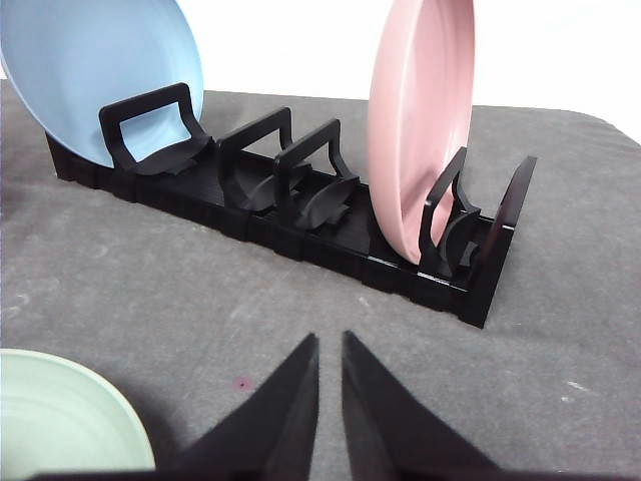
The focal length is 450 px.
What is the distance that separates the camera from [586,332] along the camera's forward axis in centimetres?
30.3

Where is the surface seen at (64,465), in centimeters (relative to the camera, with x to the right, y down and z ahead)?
(-11.5, 9.8, 19.7)

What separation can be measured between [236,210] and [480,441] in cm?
23.1

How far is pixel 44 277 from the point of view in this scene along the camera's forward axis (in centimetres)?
31.1

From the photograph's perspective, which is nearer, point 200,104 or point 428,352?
point 428,352

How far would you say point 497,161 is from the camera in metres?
0.52

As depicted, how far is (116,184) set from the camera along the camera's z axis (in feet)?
1.31

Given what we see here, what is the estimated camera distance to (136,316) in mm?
287

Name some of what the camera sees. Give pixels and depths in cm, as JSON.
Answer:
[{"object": "upright pink plate", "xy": [417, 120], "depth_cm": 32.8}, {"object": "black dish rack", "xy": [291, 215], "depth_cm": 34.8}, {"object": "upright blue plate", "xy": [91, 70], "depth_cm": 40.7}]

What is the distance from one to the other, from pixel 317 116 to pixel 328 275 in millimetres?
345

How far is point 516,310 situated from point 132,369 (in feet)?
0.81

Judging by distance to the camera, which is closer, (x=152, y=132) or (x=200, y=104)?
(x=152, y=132)

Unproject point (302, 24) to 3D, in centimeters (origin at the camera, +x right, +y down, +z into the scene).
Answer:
(-3.7, -30.3, 64.3)

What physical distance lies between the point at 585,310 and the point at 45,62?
1.492 ft

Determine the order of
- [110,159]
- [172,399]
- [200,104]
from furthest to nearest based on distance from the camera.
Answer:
[200,104] > [110,159] > [172,399]

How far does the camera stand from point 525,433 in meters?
0.24

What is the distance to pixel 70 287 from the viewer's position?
30.5 cm

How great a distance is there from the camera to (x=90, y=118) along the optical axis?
1.322 feet
